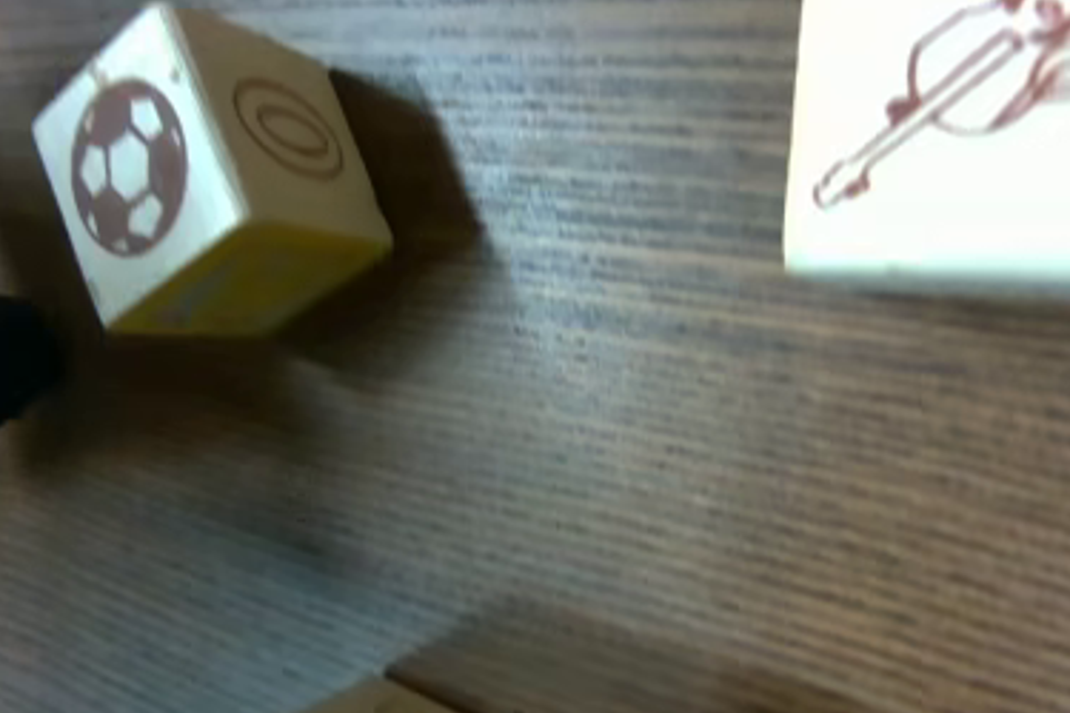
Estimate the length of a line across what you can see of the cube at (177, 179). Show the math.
True size ≈ 3.9 cm
Edges: (68, 222), (345, 116)
Size in pixels = √((345 − 68)² + (222 − 116)²) = 297 px
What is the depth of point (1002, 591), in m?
0.100
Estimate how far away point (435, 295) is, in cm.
13.0
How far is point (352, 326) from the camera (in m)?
0.137
